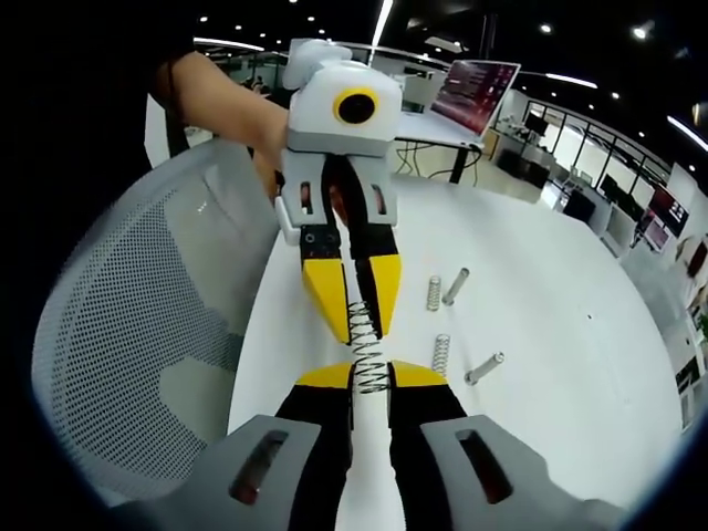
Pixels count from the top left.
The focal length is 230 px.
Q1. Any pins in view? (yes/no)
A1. yes

